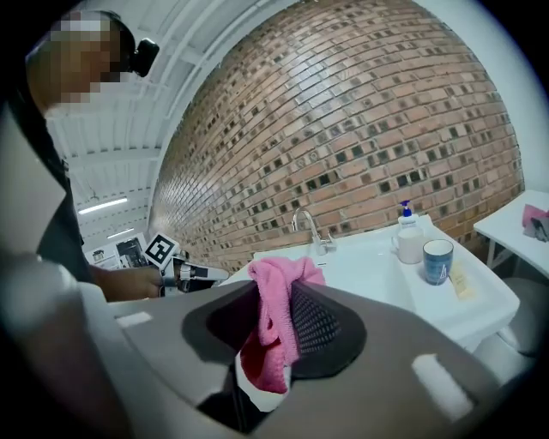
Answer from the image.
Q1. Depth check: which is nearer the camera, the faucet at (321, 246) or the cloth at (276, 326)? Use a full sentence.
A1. Of the faucet at (321, 246) and the cloth at (276, 326), the one in front from the camera's view is the cloth.

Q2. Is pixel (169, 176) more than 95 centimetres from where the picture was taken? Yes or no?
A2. yes

